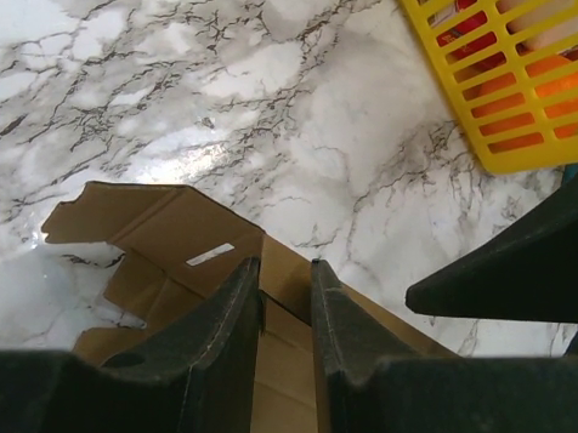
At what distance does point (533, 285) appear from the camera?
0.16 metres

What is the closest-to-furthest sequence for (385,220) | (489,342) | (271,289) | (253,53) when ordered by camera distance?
(271,289) < (253,53) < (385,220) < (489,342)

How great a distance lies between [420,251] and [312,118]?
0.366 feet

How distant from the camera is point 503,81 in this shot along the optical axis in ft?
1.01

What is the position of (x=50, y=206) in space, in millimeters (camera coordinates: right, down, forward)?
(-96, -4, 194)

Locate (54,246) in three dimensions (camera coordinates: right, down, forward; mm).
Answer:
(-93, 12, 191)

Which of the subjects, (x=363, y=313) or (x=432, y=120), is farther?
(x=432, y=120)

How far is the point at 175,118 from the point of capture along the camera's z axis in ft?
0.76

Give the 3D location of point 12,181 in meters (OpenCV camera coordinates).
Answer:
(-0.108, -0.014, 0.188)

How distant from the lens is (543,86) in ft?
0.96

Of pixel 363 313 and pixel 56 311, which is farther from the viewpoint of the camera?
pixel 56 311

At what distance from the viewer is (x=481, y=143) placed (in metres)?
0.34

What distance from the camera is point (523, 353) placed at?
347 millimetres

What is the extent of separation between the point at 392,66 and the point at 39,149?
23.3 cm

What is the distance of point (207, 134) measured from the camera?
0.786ft

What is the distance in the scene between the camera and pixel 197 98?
0.789 ft

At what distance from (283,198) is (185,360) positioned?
0.18 meters

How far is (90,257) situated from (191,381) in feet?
0.50

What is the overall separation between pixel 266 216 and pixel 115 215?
0.10 metres

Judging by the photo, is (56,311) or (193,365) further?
(56,311)

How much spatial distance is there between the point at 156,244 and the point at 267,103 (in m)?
0.12

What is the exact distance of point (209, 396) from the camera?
0.07 meters

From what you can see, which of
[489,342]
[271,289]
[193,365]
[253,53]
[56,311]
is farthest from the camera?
[489,342]
